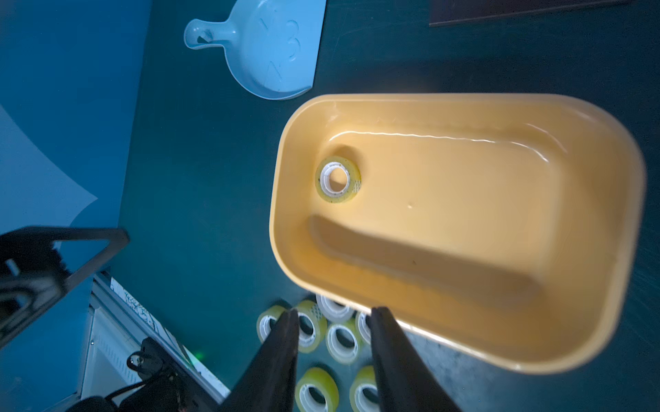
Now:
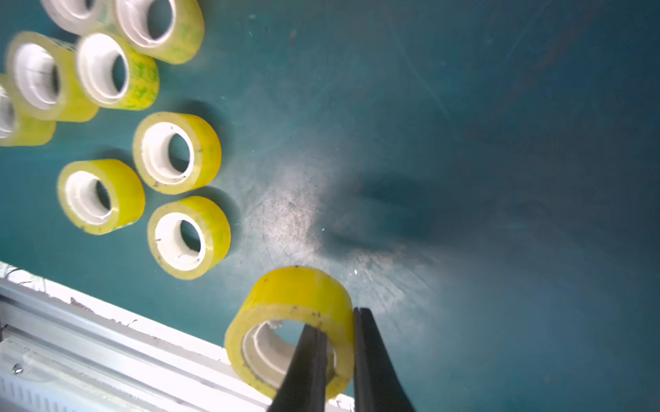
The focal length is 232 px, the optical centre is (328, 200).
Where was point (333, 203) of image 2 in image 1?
out of view
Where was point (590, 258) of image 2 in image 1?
out of view
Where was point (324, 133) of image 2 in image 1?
out of view
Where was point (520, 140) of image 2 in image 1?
out of view
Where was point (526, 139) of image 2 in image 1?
out of view
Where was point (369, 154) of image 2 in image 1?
out of view
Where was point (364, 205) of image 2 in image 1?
out of view
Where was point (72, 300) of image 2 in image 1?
out of view
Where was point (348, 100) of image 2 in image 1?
out of view
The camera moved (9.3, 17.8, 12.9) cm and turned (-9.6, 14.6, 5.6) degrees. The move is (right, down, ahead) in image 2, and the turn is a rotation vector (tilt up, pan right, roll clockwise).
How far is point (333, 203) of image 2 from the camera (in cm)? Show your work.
In image 1: out of view, so can't triangulate
Depth ≈ 14.2 cm
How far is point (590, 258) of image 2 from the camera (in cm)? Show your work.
In image 1: out of view, so can't triangulate
Depth ≈ 12.4 cm
